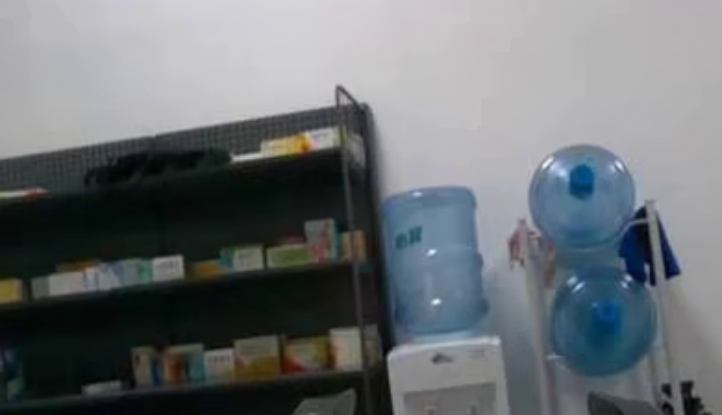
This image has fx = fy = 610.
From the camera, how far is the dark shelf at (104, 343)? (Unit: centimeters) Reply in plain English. Along the camera's viewing axis, the dark shelf at (104, 343) is 218.0cm out.
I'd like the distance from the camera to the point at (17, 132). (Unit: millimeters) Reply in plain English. The camera sees the point at (17, 132) at a depth of 2393mm.
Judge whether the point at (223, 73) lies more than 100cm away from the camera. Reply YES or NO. YES
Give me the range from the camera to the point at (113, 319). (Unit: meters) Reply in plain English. The camera is separated from the point at (113, 319) by 2.181m.
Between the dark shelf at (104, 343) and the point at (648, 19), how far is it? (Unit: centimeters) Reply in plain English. The dark shelf at (104, 343) lies at a distance from the point at (648, 19) of about 210.3cm.
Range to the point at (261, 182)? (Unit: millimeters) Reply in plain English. The point at (261, 182) lies at roughly 2025mm from the camera.
